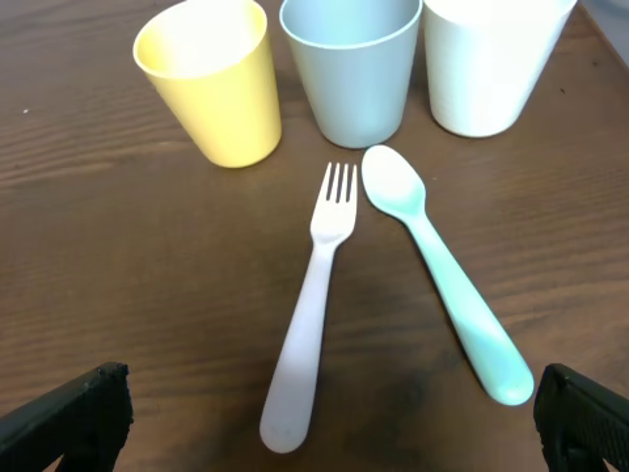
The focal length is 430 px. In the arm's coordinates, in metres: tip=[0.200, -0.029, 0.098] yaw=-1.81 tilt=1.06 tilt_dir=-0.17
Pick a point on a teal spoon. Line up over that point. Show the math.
Teal spoon: pixel (448, 283)
Going straight down, the gripper lands at: (355, 453)
Error right in the image ≈ 0.050 m
Error up in the image ≈ 0.075 m
Image right, in the arm's axes = (cos(yaw), sin(yaw)) = (cos(-1.81), sin(-1.81)) = (-0.237, -0.972)
Image up, in the arm's axes = (-sin(yaw), cos(yaw)) = (0.972, -0.237)
Move = error right × image right + error up × image up = 0.050 × (-0.237, -0.972) + 0.075 × (0.972, -0.237) = (0.061, -0.066) m
New position = tip + move = (0.200, -0.029) + (0.061, -0.066) = (0.261, -0.095) m
Length of the move = √(0.061² + (-0.066)²) = 0.090 m
Lined up already (within 0.02 m)? 0.090 ≥ 0.02, so no
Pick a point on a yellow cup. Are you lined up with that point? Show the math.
Yellow cup: pixel (212, 79)
Going straight down, the gripper lands at: (355, 453)
Error right in the image ≈ -0.064 m
Error up in the image ≈ 0.164 m
Image right, in the arm's axes = (cos(yaw), sin(yaw)) = (cos(-1.81), sin(-1.81)) = (-0.237, -0.972)
Image up, in the arm's axes = (-sin(yaw), cos(yaw)) = (0.972, -0.237)
Move = error right × image right + error up × image up = -0.064 × (-0.237, -0.972) + 0.164 × (0.972, -0.237) = (0.175, 0.023) m
New position = tip + move = (0.200, -0.029) + (0.175, 0.023) = (0.375, -0.006) m
Length of the move = √(0.175² + 0.023²) = 0.177 m
Lined up (within 0.02 m)? 0.177 ≥ 0.02, so no
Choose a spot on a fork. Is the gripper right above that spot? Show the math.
Fork: pixel (312, 315)
Going straight down, the gripper lands at: (355, 453)
Error right in the image ≈ -0.020 m
Error up in the image ≈ 0.064 m
Image right, in the arm's axes = (cos(yaw), sin(yaw)) = (cos(-1.81), sin(-1.81)) = (-0.237, -0.972)
Image up, in the arm's axes = (-sin(yaw), cos(yaw)) = (0.972, -0.237)
Move = error right × image right + error up × image up = -0.020 × (-0.237, -0.972) + 0.064 × (0.972, -0.237) = (0.067, 0.004) m
New position = tip + move = (0.200, -0.029) + (0.067, 0.004) = (0.267, -0.025) m
Length of the move = √(0.067² + 0.004²) = 0.067 m
Lined up (within 0.02 m)? 0.067 ≥ 0.02, so no
